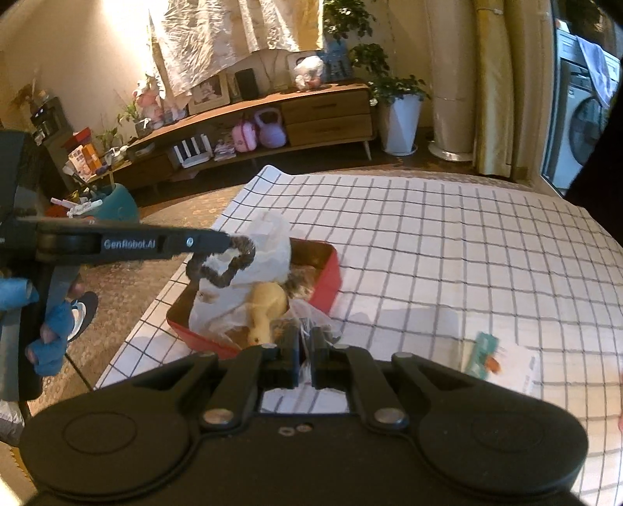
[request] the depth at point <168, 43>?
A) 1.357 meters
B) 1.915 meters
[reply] A) 1.357 meters
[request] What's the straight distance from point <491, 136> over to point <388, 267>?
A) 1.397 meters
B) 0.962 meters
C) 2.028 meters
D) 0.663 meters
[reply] A) 1.397 meters
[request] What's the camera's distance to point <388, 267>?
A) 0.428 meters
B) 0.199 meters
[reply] A) 0.428 meters
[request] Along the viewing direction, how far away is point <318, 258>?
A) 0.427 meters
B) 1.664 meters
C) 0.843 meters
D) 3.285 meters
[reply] A) 0.427 meters
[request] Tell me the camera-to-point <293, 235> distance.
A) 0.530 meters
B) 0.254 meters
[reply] A) 0.530 meters
